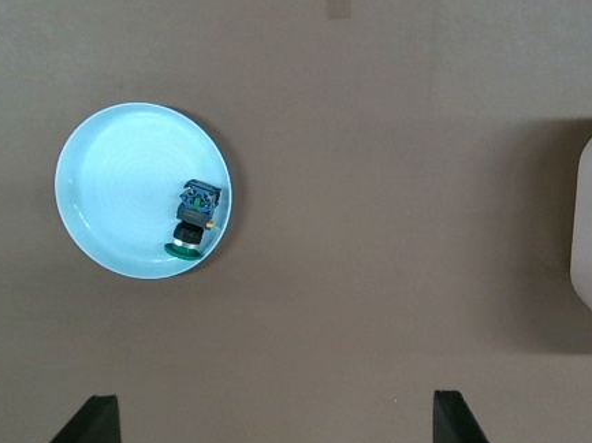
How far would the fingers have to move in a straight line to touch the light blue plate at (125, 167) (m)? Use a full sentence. The light blue plate at (125, 167) sits 0.45 m from the gripper's fingertips.
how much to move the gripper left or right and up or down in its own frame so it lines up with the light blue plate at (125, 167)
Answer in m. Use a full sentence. The in-plane displacement from the gripper axis to the light blue plate at (125, 167) amounts to 0.19 m left and 0.06 m up.
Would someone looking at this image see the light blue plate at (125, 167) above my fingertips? Yes.
